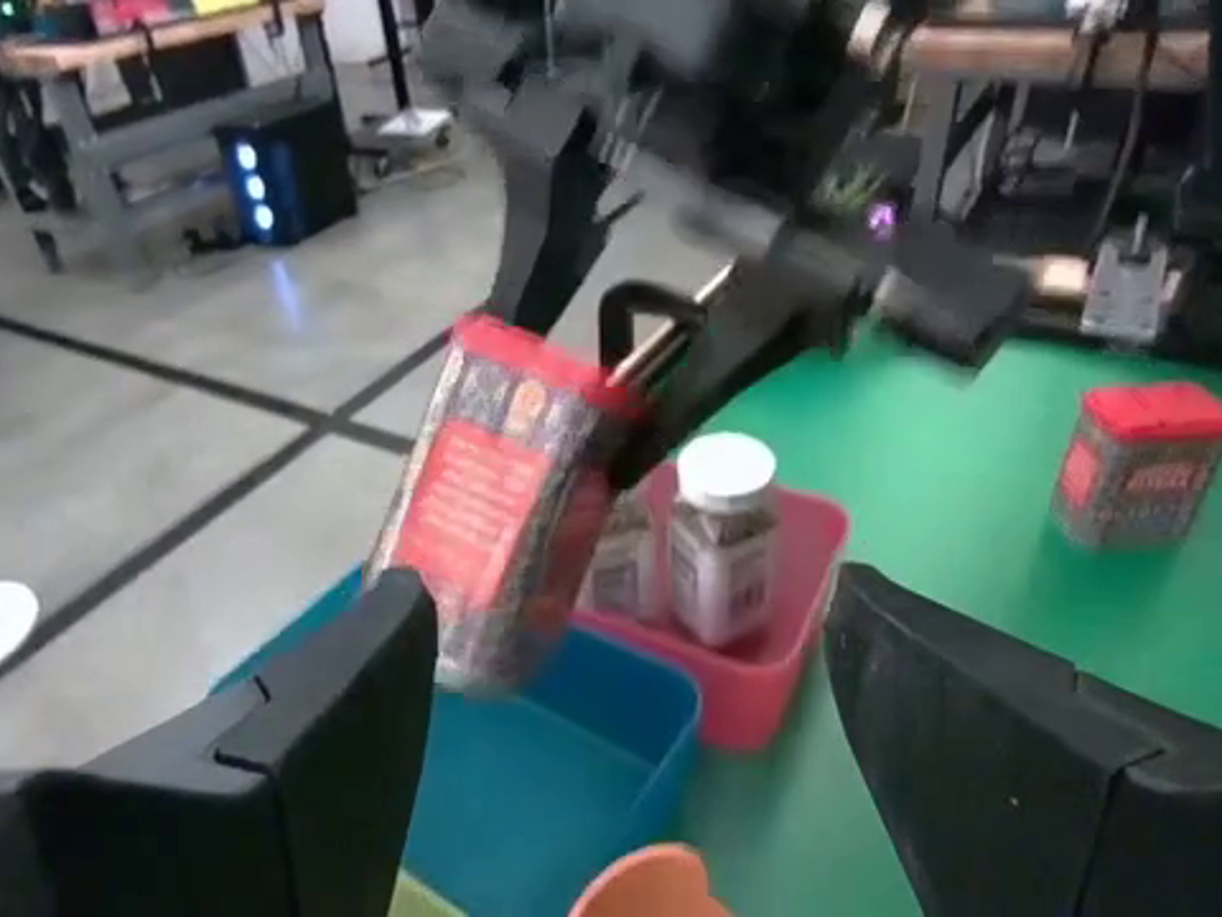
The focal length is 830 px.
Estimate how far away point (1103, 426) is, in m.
0.457
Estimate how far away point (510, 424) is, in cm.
21.3
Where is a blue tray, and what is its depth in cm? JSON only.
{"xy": [558, 765], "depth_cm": 39.9}
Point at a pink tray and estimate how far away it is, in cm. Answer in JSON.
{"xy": [744, 673], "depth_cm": 35.5}
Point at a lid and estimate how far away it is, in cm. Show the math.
Location: (729, 462)
Edge pixels: (678, 472), (772, 472)
Apparent span = 772 - 678 = 94 px
True span ≈ 4.5 cm
Distance = focal length * true span / apparent span = 830 * 4.5 / 94 = 39.7 cm
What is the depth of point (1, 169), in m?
3.434
